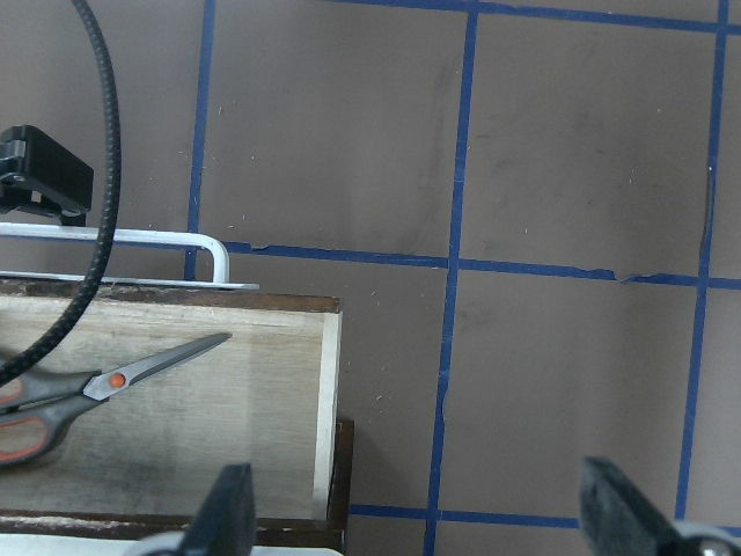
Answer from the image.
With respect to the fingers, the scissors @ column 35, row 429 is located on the left.
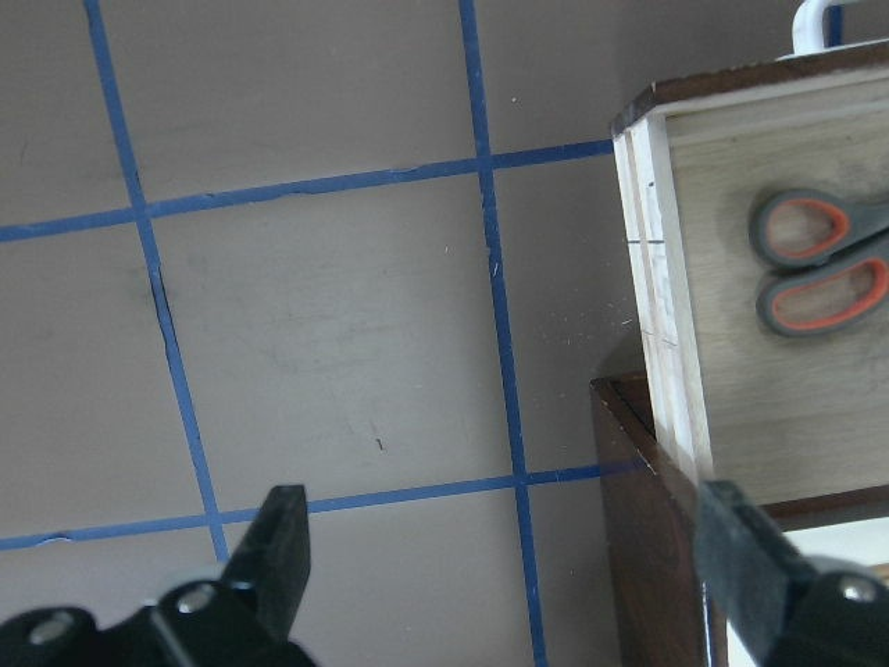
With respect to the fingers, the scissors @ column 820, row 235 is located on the right.
